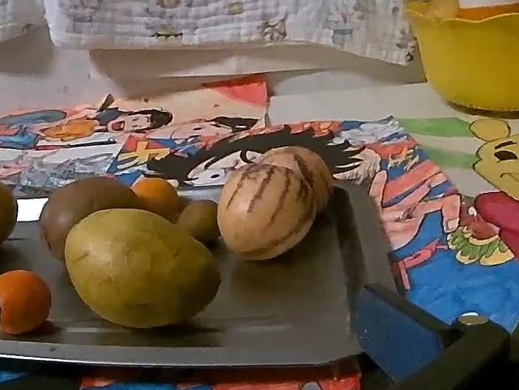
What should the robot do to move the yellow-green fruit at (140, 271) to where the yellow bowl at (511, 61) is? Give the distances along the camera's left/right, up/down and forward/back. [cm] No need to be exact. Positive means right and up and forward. (+31, +13, +19)
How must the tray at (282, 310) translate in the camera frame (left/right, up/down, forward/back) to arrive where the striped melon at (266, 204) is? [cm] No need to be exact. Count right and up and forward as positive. (+0, +5, +3)
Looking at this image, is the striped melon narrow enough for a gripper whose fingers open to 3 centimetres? No.
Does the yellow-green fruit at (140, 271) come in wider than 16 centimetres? No.
